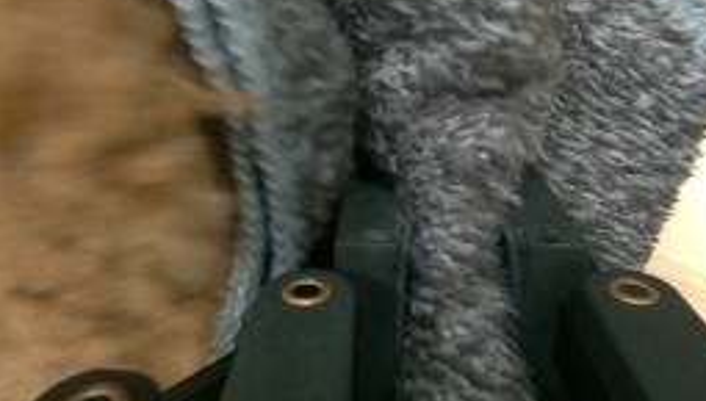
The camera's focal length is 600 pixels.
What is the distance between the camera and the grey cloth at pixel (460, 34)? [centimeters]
Approx. 8.8 centimeters.
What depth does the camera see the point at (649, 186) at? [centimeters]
Approx. 12.1 centimeters.
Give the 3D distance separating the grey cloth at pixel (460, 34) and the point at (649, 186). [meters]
Approx. 0.060 meters.
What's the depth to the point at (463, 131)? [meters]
Approx. 0.088 meters.
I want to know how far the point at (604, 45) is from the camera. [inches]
Approx. 4.9 inches.
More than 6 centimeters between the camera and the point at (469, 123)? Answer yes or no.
Yes.
